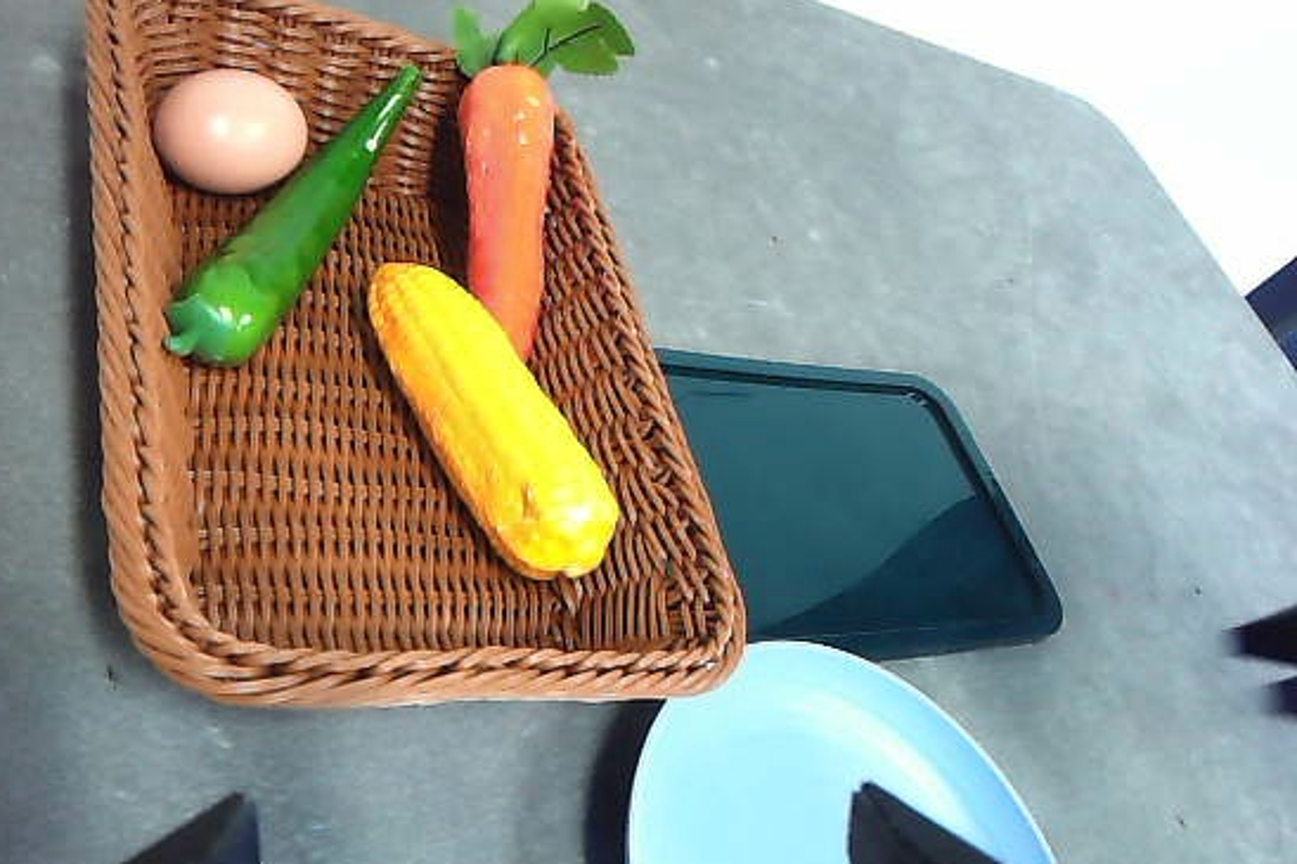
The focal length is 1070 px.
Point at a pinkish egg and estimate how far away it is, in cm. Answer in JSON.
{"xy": [230, 129], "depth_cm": 39.5}
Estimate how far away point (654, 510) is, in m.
0.385
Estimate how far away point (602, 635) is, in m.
0.378
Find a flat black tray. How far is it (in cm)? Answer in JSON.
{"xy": [848, 500], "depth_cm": 53.0}
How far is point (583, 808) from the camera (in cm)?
36.9
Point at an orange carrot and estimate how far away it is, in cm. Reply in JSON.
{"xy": [510, 171], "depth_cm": 42.9}
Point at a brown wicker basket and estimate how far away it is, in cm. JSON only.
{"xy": [422, 678], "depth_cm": 28.7}
